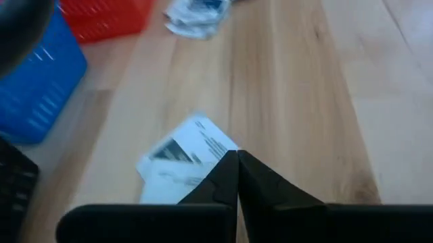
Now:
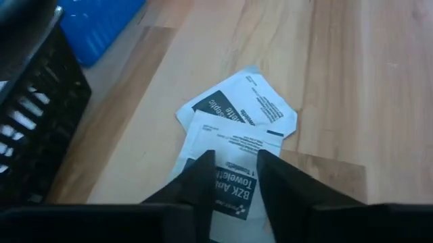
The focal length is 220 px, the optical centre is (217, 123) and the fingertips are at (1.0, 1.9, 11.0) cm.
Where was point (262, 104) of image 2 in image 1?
[210, 145]
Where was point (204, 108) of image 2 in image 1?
[160, 156]
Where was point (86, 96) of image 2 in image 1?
[33, 176]
